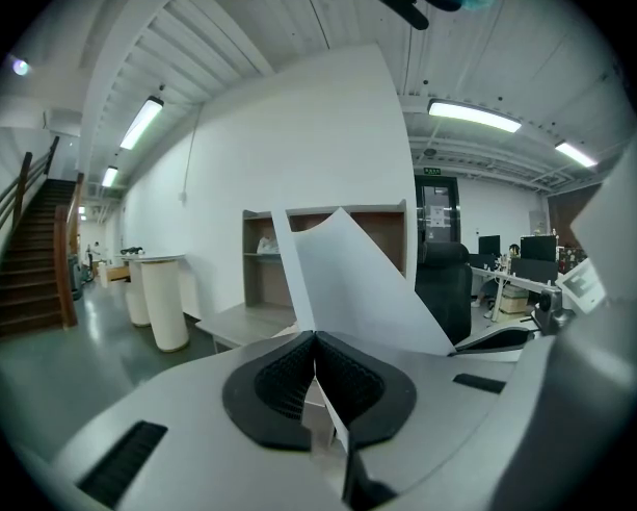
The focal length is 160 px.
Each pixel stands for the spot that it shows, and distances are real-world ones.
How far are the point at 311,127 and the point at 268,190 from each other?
0.515m

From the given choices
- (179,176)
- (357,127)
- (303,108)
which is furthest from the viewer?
(179,176)

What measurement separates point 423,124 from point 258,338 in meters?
2.929

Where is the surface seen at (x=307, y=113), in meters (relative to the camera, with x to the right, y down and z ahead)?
(-0.071, -0.977, 0.863)

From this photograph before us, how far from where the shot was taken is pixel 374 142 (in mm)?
767

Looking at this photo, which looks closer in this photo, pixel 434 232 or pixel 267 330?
pixel 267 330

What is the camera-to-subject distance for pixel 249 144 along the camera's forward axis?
3.287 ft

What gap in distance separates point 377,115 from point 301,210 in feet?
2.561

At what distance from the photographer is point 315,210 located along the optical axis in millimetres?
752

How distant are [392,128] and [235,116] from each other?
1.342 meters

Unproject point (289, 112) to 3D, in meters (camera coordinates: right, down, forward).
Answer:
(-0.203, -1.042, 0.898)

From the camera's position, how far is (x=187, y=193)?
1.244 meters

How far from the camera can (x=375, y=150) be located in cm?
77.0

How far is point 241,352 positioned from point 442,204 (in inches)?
154.01

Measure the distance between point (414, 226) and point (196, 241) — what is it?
1676 mm

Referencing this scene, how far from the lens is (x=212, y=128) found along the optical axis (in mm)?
1130

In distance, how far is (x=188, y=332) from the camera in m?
1.126

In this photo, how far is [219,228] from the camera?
3.666 ft

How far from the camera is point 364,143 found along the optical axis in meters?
0.784

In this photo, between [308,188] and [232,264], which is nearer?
[308,188]

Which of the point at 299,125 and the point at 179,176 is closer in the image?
the point at 299,125

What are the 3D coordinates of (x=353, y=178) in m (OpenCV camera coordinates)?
(0.200, -0.430, 0.817)

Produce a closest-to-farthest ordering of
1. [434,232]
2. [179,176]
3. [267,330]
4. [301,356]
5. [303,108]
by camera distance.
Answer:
[301,356], [267,330], [303,108], [179,176], [434,232]
